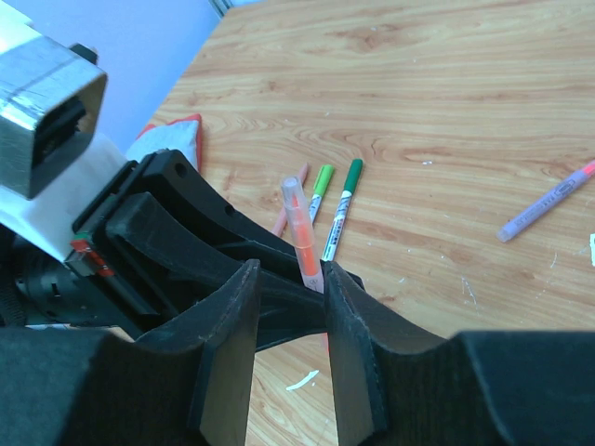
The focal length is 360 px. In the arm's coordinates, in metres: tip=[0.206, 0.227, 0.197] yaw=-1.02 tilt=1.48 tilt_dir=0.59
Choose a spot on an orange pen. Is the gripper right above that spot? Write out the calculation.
Orange pen: pixel (294, 199)
Where the gripper would land: (308, 293)
Error right in the image ≈ 0.015 m (measured parallel to the ground, though from here the point appears left of the landing spot)
Error up in the image ≈ 0.019 m
Image right, in the arm's axes = (cos(yaw), sin(yaw)) = (cos(-1.02), sin(-1.02)) = (0.523, -0.852)
Image up, in the arm's axes = (-sin(yaw), cos(yaw)) = (0.852, 0.523)
Move = error right × image right + error up × image up = 0.015 × (0.523, -0.852) + 0.019 × (0.852, 0.523) = (0.024, -0.003) m
Target = tip + move = (0.206, 0.227) + (0.024, -0.003) = (0.230, 0.224) m
Distance to move = √(0.024² + (-0.003)²) = 0.024 m
Lined up (within 0.02 m)? 0.024 ≥ 0.02, so no
